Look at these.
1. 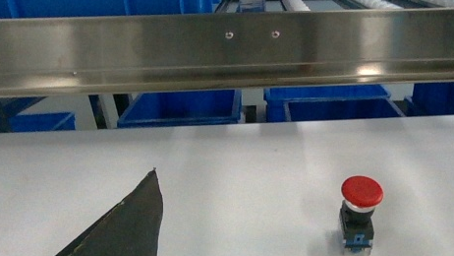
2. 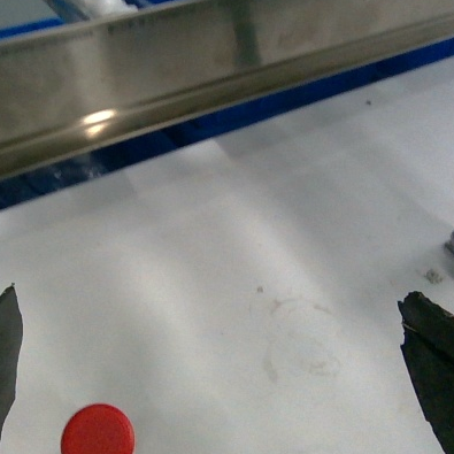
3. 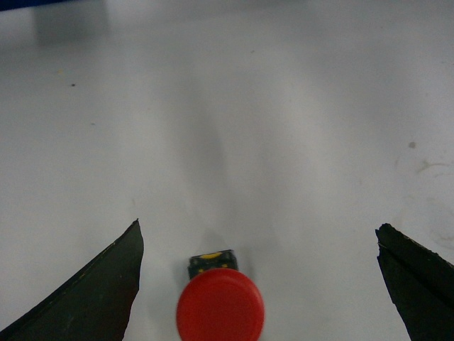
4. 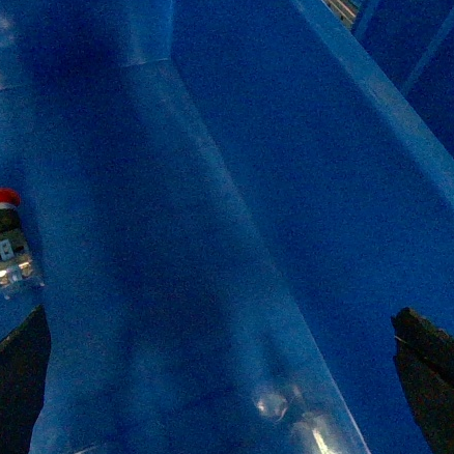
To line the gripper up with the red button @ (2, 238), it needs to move one hundred thirty-eight millimetres to the left.
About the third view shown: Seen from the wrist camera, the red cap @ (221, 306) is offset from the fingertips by fourteen millimetres to the left.
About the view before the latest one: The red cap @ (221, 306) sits one hundred nineteen millimetres from the camera.
